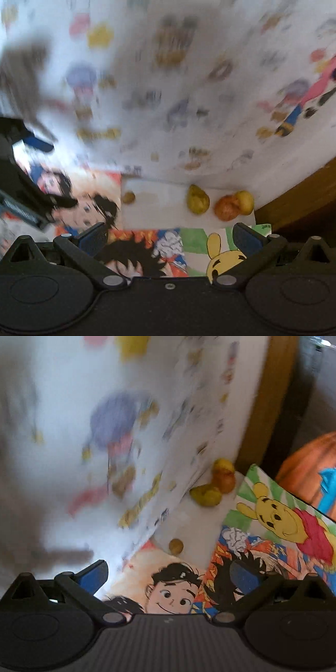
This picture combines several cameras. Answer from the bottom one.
the point at (56, 462) distance from lens (centimetres):
8.5
the dark-haired boy near (172, 592) camera distance (centimetres):
28.2
Euclidean distance the Pooh sheet near (289, 517) to the point at (236, 418) (centimetres):
30.7
the point at (236, 418) depth value (centimetres):
46.8
